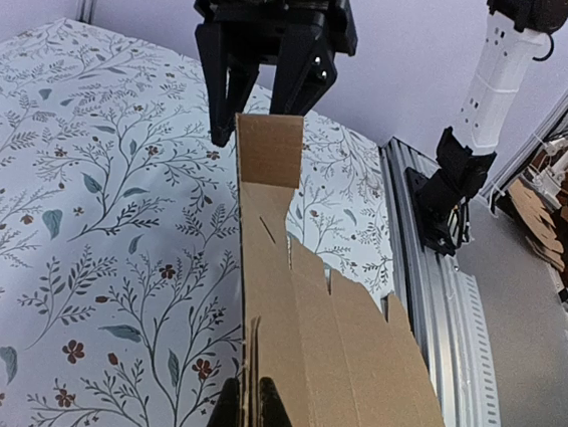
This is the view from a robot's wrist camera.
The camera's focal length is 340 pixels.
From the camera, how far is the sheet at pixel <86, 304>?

9.4 inches.

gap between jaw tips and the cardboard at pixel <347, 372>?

6.9 inches.

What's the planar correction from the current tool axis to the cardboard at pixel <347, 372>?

3.0 inches right, then 4.7 inches down.

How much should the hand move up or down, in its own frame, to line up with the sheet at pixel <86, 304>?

2.9 inches down.

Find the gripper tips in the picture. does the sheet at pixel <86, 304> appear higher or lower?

Higher.

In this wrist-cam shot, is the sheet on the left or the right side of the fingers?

Left.

